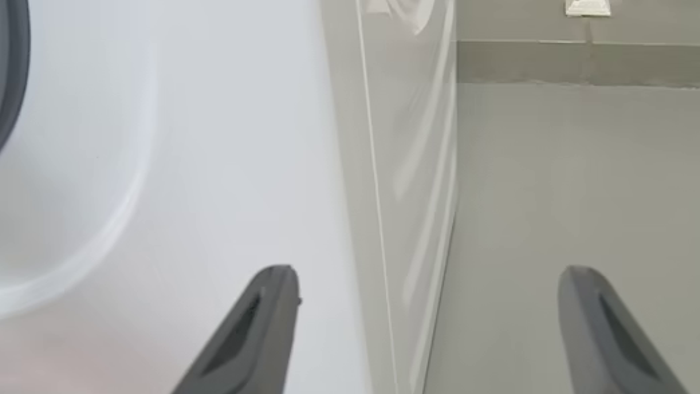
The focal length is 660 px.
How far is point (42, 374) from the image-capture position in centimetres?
42.9

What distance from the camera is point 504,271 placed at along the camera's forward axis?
0.722m

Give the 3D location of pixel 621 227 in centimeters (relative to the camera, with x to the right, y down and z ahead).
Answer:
(32.5, 3.6, 76.8)

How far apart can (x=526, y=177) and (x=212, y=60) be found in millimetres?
671

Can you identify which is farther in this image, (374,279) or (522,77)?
(522,77)

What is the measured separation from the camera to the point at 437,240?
0.624 m

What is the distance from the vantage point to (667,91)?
3.388 feet

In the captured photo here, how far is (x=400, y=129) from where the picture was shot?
16.01 inches

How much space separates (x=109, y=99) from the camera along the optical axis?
31.0cm

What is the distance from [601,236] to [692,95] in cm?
40.6

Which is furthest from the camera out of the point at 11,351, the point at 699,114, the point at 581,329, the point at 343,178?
the point at 699,114

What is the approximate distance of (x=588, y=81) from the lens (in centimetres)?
106.5

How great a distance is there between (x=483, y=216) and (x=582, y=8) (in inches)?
19.99

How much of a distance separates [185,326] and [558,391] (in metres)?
0.371

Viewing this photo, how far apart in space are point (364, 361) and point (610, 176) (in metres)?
0.614

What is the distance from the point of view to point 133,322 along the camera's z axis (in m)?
0.375

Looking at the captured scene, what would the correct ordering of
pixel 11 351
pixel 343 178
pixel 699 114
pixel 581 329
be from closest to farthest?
pixel 581 329, pixel 343 178, pixel 11 351, pixel 699 114

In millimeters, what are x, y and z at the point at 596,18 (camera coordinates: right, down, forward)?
(416, -304, 1105)

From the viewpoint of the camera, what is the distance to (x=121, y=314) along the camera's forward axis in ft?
1.223

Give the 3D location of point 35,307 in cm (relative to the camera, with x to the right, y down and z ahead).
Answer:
(-17.9, 6.4, 38.7)

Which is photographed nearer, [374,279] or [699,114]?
[374,279]

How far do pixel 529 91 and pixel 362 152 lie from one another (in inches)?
32.74

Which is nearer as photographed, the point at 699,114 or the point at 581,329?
the point at 581,329
